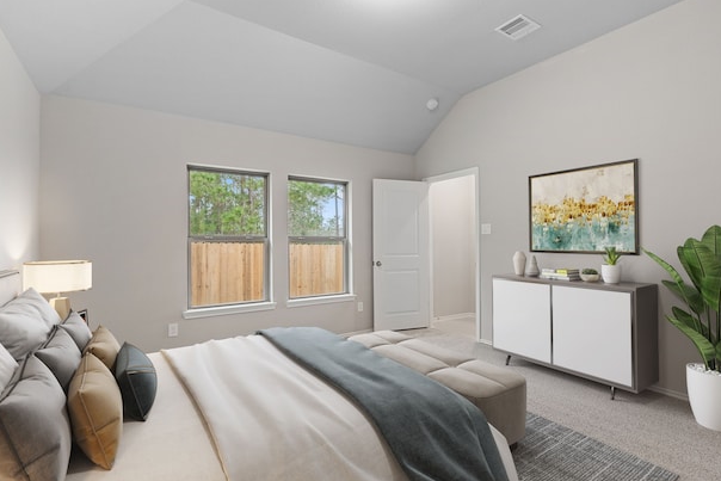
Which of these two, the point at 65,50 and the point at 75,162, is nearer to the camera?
the point at 65,50

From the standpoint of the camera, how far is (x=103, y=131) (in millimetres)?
3315

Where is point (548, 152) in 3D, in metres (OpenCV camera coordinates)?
(1.89, -0.89, 3.80)

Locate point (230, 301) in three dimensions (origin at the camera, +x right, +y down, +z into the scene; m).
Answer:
(-1.42, 0.67, 4.08)

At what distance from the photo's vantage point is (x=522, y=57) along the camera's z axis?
12.3 ft

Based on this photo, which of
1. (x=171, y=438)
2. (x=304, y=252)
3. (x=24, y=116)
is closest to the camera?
(x=171, y=438)

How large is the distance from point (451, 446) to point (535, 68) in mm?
3812

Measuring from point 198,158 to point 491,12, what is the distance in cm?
296

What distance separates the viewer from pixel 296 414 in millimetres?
1383

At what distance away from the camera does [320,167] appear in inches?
180

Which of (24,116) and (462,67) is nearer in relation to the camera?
(24,116)

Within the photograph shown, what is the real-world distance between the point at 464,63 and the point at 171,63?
2.80m

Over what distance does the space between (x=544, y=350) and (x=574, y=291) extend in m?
0.60

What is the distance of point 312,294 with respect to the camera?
4.66 m

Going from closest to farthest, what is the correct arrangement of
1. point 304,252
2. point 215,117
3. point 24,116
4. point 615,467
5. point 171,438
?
1. point 171,438
2. point 615,467
3. point 24,116
4. point 215,117
5. point 304,252

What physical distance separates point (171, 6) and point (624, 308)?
4057mm

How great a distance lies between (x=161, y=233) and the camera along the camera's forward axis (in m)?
3.60

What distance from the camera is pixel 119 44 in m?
2.95

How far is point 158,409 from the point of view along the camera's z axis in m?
1.49

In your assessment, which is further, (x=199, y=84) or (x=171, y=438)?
(x=199, y=84)

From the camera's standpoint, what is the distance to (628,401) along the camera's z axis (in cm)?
284

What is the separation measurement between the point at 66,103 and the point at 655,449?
4960 mm

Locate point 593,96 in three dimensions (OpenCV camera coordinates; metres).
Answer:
(2.12, -1.31, 3.44)
